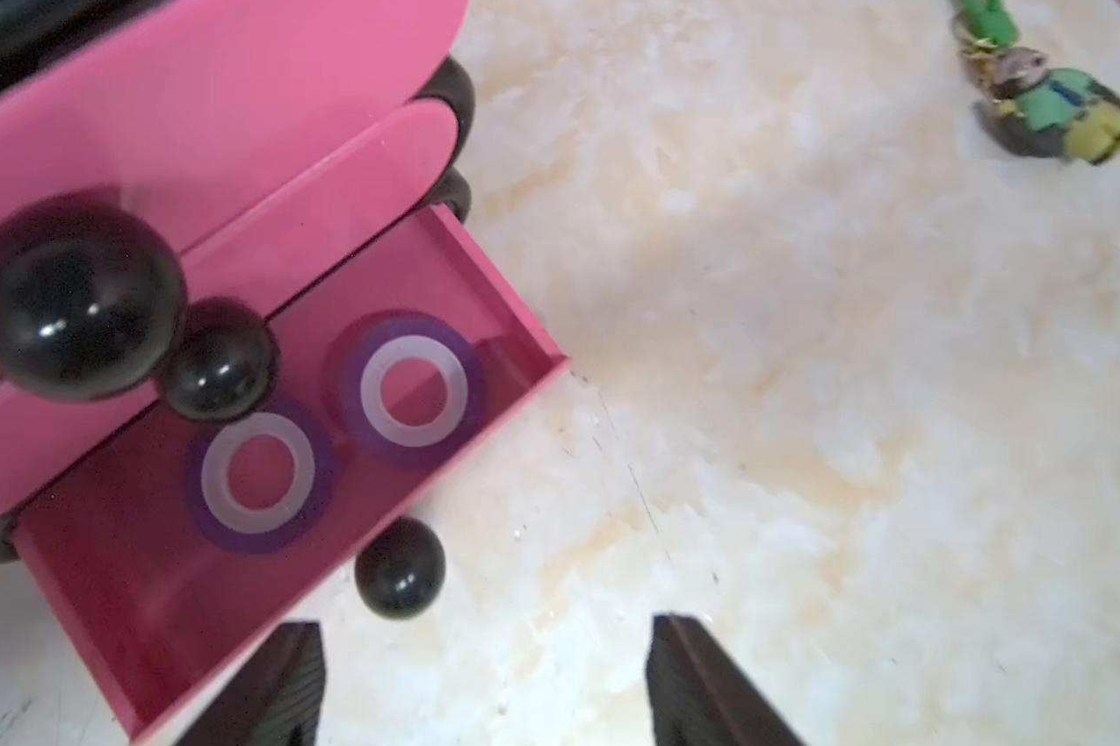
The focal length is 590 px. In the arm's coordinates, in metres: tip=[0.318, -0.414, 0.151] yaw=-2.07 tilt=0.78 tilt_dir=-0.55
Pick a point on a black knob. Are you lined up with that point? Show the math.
Black knob: at (73, 279)
Spot straight below the gripper: (460, 572)
Offset right in the image ≈ -0.059 m
Offset up in the image ≈ 0.049 m
Image right, in the arm's axes = (cos(yaw), sin(yaw)) = (cos(-2.07), sin(-2.07)) = (-0.479, -0.878)
Image up, in the arm's axes = (-sin(yaw), cos(yaw)) = (0.878, -0.479)
Move = offset right · image right + offset up · image up = -0.059 · (-0.479, -0.878) + 0.049 · (0.878, -0.479) = (0.071, 0.028) m
New position = tip + move = (0.318, -0.414) + (0.071, 0.028) = (0.389, -0.386) m
Distance to move = √(0.071² + 0.028²) = 0.076 m
Lined up (within 0.02 m)? 0.076 ≥ 0.02, so no
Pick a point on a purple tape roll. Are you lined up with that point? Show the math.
Purple tape roll: at (249, 531)
Spot straight below the gripper: (460, 572)
Offset right in the image ≈ -0.075 m
Offset up in the image ≈ 0.015 m
Image right, in the arm's axes = (cos(yaw), sin(yaw)) = (cos(-2.07), sin(-2.07)) = (-0.479, -0.878)
Image up, in the arm's axes = (-sin(yaw), cos(yaw)) = (0.878, -0.479)
Move = offset right · image right + offset up · image up = -0.075 · (-0.479, -0.878) + 0.015 · (0.878, -0.479) = (0.049, 0.059) m
New position = tip + move = (0.318, -0.414) + (0.049, 0.059) = (0.367, -0.355) m
Distance to move = √(0.049² + 0.059²) = 0.077 m
Lined up (within 0.02 m)? 0.077 ≥ 0.02, so no
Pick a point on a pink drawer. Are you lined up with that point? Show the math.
Pink drawer: at (167, 564)
Spot straight below the gripper: (460, 572)
Offset right in the image ≈ -0.104 m
Offset up in the image ≈ 0.004 m
Image right, in the arm's axes = (cos(yaw), sin(yaw)) = (cos(-2.07), sin(-2.07)) = (-0.479, -0.878)
Image up, in the arm's axes = (-sin(yaw), cos(yaw)) = (0.878, -0.479)
Move = offset right · image right + offset up · image up = -0.104 · (-0.479, -0.878) + 0.004 · (0.878, -0.479) = (0.053, 0.089) m
New position = tip + move = (0.318, -0.414) + (0.053, 0.089) = (0.371, -0.325) m
Distance to move = √(0.053² + 0.089²) = 0.104 m
Lined up (within 0.02 m)? 0.104 ≥ 0.02, so no
